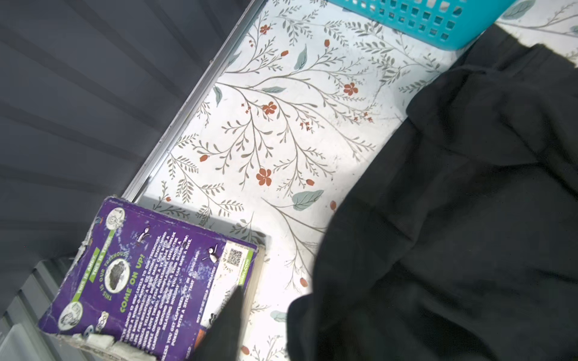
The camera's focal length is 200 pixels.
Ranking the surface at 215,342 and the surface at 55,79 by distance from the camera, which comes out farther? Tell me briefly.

the surface at 55,79

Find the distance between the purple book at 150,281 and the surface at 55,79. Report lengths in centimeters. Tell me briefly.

Roughly 20.9 cm in a straight line.

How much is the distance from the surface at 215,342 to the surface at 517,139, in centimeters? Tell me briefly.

Around 22.7 cm.

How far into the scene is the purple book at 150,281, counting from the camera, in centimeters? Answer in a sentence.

The camera is 19.2 cm from the purple book at 150,281.

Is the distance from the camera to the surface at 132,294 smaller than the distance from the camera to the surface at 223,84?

yep

